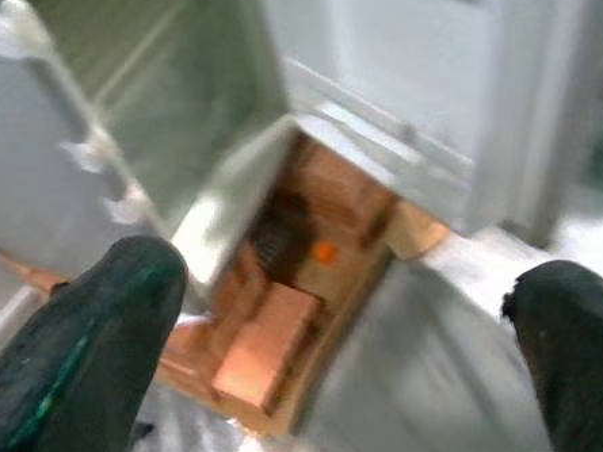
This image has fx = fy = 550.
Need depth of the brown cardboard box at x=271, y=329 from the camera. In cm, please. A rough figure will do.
88

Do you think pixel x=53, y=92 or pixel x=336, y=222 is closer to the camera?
pixel x=53, y=92

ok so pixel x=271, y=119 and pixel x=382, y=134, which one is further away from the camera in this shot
pixel x=271, y=119

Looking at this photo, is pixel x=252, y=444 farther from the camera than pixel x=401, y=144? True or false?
true

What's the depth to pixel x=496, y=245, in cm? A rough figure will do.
98

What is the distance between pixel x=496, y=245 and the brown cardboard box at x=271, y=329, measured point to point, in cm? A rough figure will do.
43

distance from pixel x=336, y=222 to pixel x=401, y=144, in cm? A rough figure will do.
30

